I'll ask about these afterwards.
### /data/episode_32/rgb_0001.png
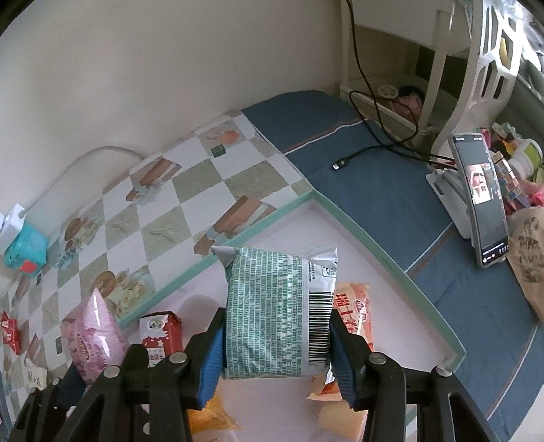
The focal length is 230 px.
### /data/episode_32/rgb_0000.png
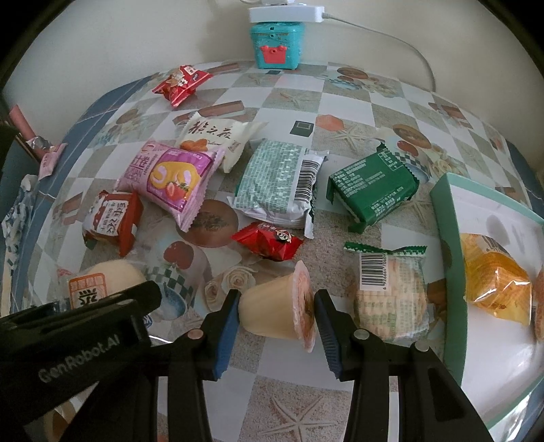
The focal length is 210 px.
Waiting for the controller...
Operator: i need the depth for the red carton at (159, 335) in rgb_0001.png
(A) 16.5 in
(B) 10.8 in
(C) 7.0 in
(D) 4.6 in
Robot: (C) 7.0 in
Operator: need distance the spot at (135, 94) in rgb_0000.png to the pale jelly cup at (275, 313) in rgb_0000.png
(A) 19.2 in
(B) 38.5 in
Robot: (A) 19.2 in
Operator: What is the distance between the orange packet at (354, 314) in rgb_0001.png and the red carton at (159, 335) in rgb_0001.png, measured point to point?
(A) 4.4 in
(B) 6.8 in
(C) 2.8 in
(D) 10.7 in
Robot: (B) 6.8 in
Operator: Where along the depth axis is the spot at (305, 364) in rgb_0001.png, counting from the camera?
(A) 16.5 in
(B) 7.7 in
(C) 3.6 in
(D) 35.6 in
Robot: (C) 3.6 in
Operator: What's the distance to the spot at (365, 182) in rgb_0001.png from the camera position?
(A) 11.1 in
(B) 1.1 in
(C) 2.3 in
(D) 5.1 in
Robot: (A) 11.1 in
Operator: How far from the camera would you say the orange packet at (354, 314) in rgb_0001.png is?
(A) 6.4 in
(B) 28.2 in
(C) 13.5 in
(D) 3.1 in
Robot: (A) 6.4 in
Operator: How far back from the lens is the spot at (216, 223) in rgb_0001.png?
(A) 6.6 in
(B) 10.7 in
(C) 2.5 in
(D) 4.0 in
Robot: (B) 10.7 in
